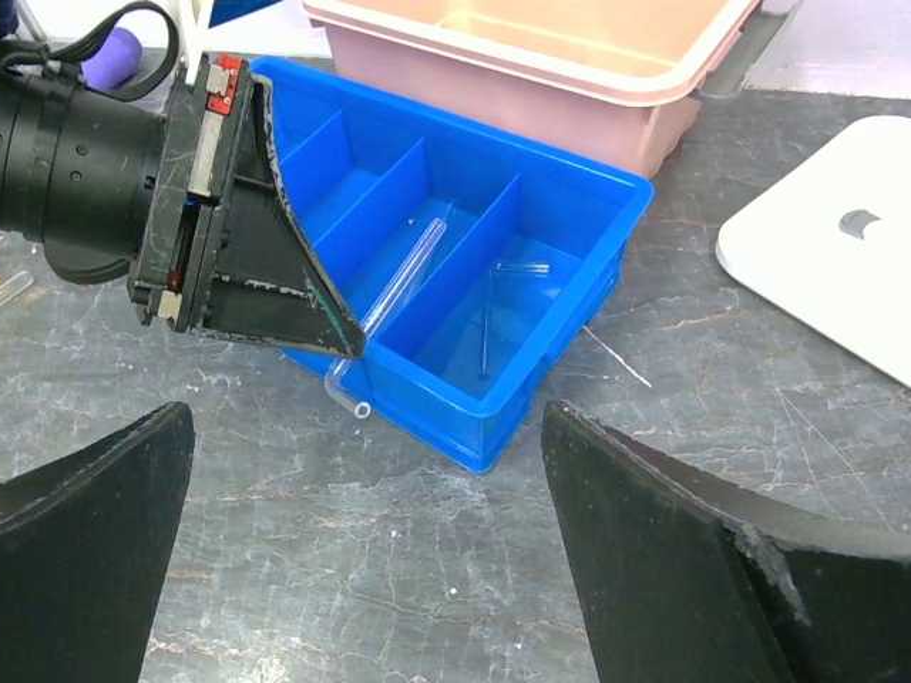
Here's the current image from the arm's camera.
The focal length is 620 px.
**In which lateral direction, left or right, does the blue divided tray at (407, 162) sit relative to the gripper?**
From what I can see, right.

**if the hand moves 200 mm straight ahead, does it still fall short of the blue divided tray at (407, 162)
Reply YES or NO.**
YES.

